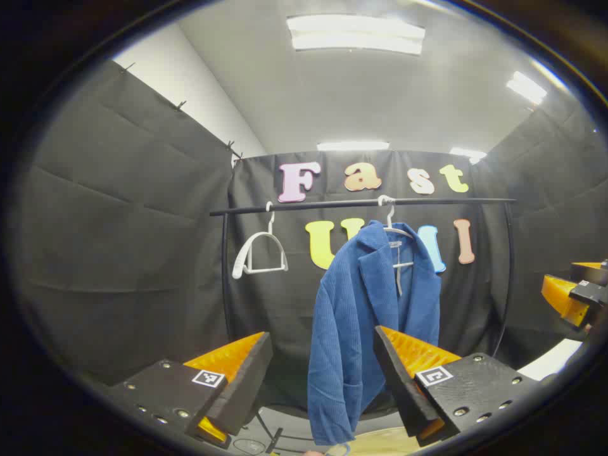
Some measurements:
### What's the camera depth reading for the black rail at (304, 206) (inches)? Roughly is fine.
From the lens, the black rail at (304, 206) is about 21 in away.

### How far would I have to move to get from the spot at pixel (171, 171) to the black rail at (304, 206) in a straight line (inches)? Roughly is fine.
From the spot at pixel (171, 171) to the black rail at (304, 206) it is 33 in.

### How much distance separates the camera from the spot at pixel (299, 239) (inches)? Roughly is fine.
Judging by eye, the spot at pixel (299, 239) is 46 in from the camera.

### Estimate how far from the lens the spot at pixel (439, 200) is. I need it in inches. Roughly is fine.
The range from the camera to the spot at pixel (439, 200) is 18 in.

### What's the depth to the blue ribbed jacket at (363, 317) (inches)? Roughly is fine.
The distance between the lens and the blue ribbed jacket at (363, 317) is 15 in.

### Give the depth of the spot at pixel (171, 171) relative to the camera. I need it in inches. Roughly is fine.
The scene depth at the spot at pixel (171, 171) is 35 in.

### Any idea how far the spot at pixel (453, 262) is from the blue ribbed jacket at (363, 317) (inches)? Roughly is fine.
The distance from the spot at pixel (453, 262) to the blue ribbed jacket at (363, 317) is 30 in.

